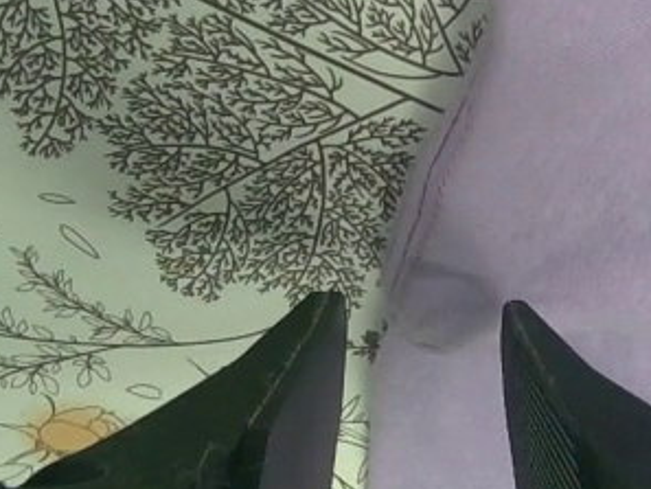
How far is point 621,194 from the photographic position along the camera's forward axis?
6.04 inches

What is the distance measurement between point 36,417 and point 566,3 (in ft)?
0.456

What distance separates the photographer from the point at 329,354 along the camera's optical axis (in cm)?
12.8

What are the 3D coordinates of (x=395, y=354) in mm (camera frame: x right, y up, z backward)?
(15, -23, -179)

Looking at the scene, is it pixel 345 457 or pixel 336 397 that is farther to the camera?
pixel 345 457

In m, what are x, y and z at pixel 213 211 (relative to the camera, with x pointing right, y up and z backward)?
(-0.020, 0.006, -0.161)

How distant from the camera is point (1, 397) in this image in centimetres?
19.1

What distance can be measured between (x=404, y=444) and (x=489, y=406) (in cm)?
2.2

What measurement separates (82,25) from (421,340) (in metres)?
0.088

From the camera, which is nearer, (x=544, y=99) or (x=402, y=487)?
(x=544, y=99)

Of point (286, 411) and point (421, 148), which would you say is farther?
point (421, 148)

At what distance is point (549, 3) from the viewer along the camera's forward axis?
13.4 cm

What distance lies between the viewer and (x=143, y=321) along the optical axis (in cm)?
17.7

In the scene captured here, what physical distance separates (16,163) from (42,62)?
0.82 inches

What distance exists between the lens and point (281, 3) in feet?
0.451

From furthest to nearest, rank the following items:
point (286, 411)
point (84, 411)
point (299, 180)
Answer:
point (84, 411) → point (299, 180) → point (286, 411)

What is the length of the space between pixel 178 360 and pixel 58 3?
0.250 feet

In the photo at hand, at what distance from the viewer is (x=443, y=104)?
14.6 cm

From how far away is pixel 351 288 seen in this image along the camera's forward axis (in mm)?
170

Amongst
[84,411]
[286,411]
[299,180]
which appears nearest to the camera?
[286,411]

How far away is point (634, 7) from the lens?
0.438 feet

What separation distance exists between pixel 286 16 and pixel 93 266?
6.3cm

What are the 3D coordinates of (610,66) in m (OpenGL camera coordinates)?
(0.048, 0.030, -0.139)
